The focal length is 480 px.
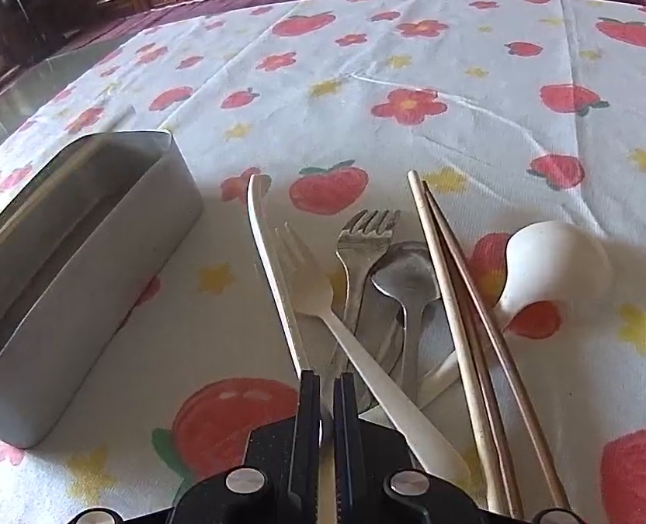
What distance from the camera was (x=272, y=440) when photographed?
0.096m

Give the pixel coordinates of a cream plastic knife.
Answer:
[269, 244]

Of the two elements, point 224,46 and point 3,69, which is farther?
point 3,69

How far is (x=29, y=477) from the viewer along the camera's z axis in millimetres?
196

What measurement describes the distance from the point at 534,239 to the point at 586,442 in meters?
0.094

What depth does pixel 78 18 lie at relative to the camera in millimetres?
1627

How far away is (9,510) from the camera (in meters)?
0.184

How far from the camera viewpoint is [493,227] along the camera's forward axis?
0.800 ft

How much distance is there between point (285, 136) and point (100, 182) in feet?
0.496

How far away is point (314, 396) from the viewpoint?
11.1 centimetres

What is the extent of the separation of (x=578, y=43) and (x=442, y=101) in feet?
0.597

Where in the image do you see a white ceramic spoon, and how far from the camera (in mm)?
(558, 260), 190 mm

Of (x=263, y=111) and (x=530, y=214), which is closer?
(x=530, y=214)

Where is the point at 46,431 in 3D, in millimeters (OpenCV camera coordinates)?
(-146, 89, 211)

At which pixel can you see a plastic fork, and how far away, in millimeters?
[321, 291], 230 millimeters

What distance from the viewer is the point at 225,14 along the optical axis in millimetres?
672

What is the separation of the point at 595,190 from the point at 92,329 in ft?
0.961

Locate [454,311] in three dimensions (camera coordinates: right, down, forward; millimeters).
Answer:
(56, 21, 198)

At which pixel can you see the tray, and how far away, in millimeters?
(57, 283), 211 millimeters

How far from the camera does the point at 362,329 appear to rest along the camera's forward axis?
0.218m

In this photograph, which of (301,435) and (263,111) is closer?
(301,435)
